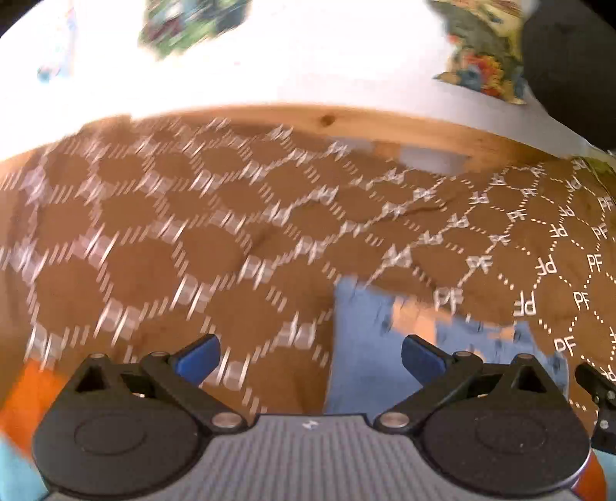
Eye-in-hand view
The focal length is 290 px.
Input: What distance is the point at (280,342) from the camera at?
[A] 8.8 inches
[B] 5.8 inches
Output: A
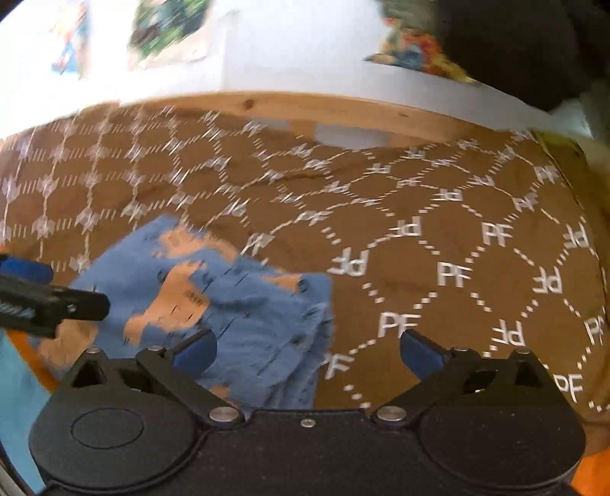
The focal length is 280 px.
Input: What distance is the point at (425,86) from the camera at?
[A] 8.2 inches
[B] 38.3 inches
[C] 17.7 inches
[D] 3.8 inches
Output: C
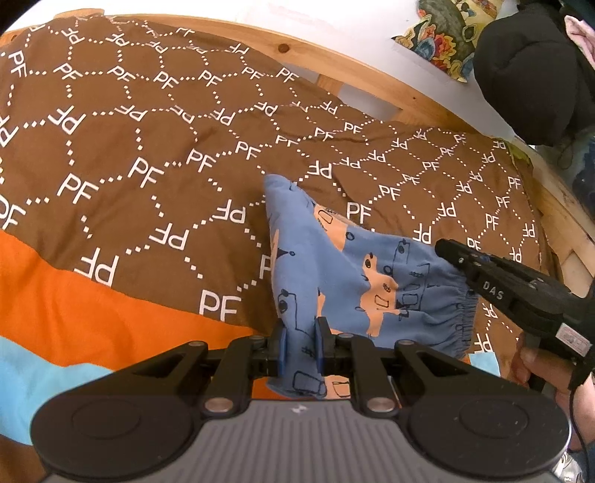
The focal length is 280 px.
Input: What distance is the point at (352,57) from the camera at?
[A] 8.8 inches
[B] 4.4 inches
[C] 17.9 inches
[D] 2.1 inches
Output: C
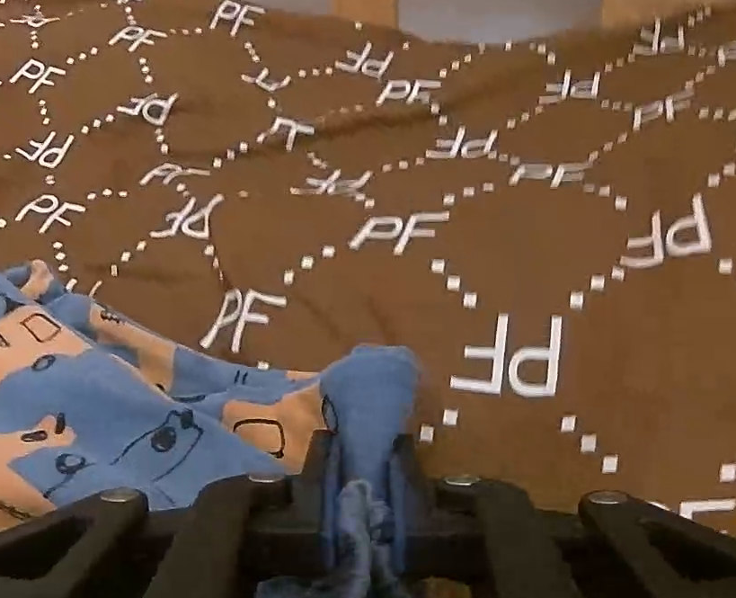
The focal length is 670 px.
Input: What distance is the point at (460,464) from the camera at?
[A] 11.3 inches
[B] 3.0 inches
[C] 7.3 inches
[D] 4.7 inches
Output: C
